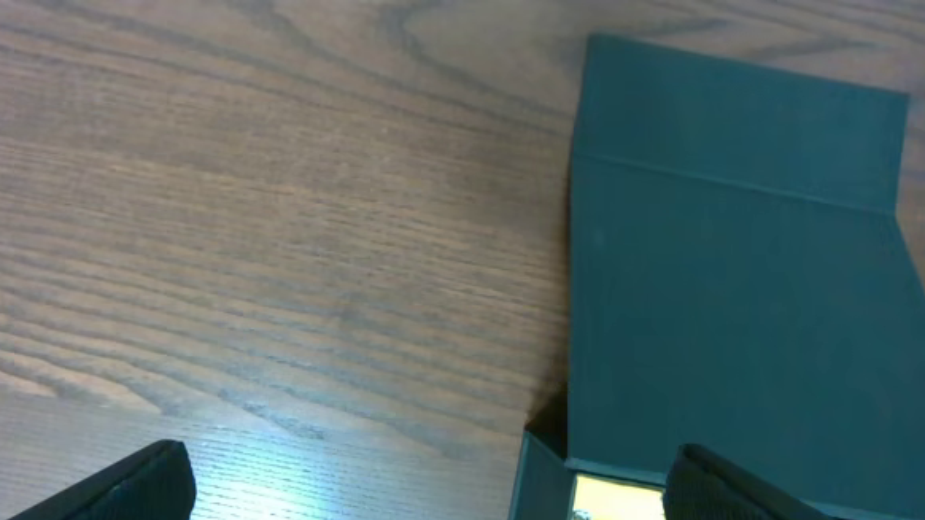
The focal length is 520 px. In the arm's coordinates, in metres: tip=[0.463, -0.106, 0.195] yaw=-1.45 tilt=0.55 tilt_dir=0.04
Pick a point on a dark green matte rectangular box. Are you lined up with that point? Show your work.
Dark green matte rectangular box: pixel (750, 310)
Going straight down, the gripper lands at: (404, 378)
Offset right in the picture ≈ 0.179 m
Offset up in the picture ≈ 0.040 m
Picture right, in the arm's axes = (cos(yaw), sin(yaw)) = (cos(-1.45), sin(-1.45)) = (0.121, -0.993)
Picture up, in the arm's axes = (-sin(yaw), cos(yaw)) = (0.993, 0.121)
Move = offset right * picture right + offset up * picture up = 0.179 * (0.121, -0.993) + 0.040 * (0.993, 0.121) = (0.061, -0.173) m
New position = tip + move = (0.463, -0.106) + (0.061, -0.173) = (0.524, -0.279) m
Distance to move = sqrt(0.061^2 + (-0.173)^2) = 0.183 m
Lined up (within 0.02 m)? 0.183 >= 0.02, so no
